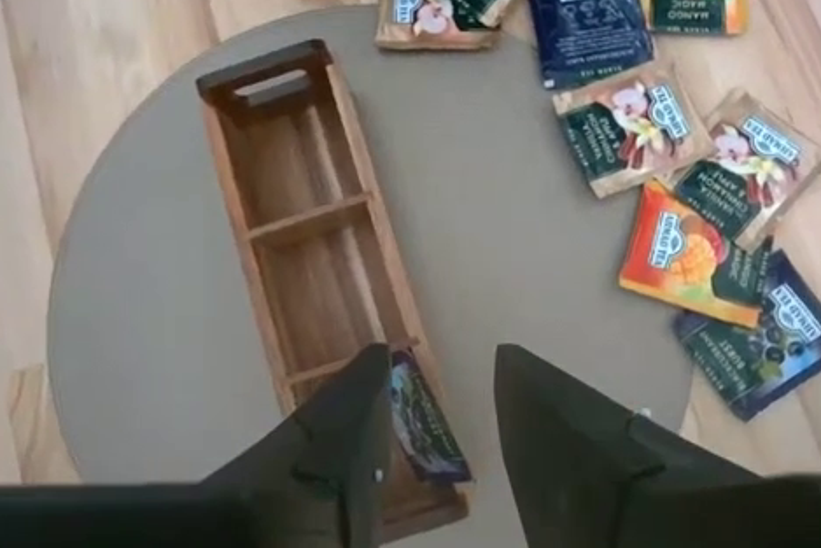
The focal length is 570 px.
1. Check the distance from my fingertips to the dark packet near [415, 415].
16.6 cm
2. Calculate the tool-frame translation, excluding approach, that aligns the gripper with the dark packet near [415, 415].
left 0.1 cm, then down 10.2 cm
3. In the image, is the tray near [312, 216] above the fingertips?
yes
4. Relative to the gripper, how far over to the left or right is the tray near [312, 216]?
left 5.3 cm
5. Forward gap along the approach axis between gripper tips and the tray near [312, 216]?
18.3 cm
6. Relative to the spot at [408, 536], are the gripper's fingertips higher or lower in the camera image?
higher
